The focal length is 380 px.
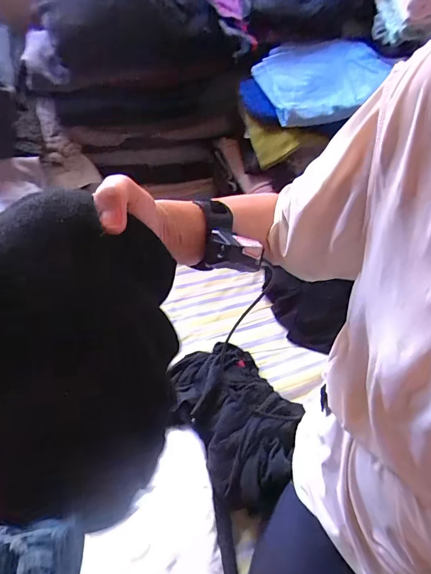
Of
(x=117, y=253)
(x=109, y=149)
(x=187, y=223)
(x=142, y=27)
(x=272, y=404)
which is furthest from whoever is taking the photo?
(x=109, y=149)

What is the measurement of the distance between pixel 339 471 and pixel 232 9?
3.537 feet

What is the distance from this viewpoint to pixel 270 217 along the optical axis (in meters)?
0.44

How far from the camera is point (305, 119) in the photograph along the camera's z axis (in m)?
0.81

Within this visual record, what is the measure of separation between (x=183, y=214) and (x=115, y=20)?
82.9 cm

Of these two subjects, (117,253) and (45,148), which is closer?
(117,253)

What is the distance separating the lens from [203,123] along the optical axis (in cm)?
99.9

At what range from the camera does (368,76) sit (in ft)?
2.73

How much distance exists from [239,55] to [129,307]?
855 millimetres

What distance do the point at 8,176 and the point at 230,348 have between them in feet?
2.08

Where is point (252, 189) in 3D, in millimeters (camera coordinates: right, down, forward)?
(91, -236, 921)

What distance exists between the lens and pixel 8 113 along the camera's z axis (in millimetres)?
912

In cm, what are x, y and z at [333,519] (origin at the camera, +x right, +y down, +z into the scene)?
(14.2, 28.1, 45.8)

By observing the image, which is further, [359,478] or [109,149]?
[109,149]

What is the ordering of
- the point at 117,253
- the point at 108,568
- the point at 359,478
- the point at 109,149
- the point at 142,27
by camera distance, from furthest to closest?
the point at 109,149, the point at 142,27, the point at 108,568, the point at 359,478, the point at 117,253

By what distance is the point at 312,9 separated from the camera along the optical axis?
928 mm

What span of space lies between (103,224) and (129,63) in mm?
848

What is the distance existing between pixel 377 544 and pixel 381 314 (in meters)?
0.27

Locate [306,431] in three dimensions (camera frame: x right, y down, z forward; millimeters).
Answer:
(128, 202, 530)

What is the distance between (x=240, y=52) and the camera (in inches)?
36.09

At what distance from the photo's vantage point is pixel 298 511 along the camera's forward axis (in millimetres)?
513

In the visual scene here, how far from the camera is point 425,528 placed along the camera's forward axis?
1.208ft

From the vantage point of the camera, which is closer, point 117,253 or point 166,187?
point 117,253
